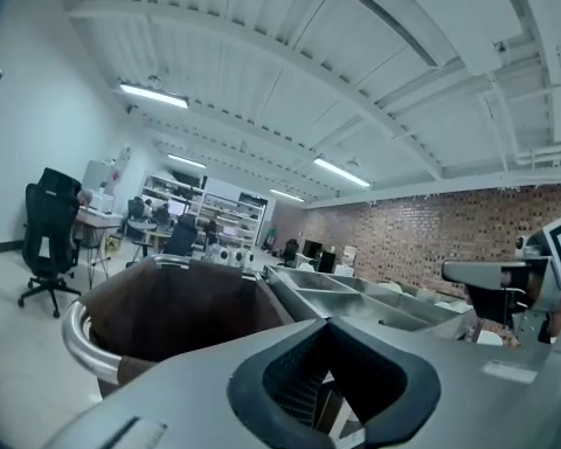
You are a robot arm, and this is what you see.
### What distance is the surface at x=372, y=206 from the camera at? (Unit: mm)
The surface at x=372, y=206 has a depth from the camera of 3376mm.

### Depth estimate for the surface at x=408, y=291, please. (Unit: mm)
The estimated depth of the surface at x=408, y=291 from the camera is 748mm.

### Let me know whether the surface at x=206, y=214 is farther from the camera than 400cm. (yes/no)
Yes.

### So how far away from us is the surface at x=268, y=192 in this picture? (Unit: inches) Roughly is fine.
The surface at x=268, y=192 is at a depth of 196in.

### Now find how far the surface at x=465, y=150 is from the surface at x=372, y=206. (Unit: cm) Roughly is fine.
Taking depth into account, the surface at x=372, y=206 and the surface at x=465, y=150 are 209cm apart.

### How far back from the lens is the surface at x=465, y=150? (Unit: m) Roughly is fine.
The range from the camera to the surface at x=465, y=150 is 1.44m.

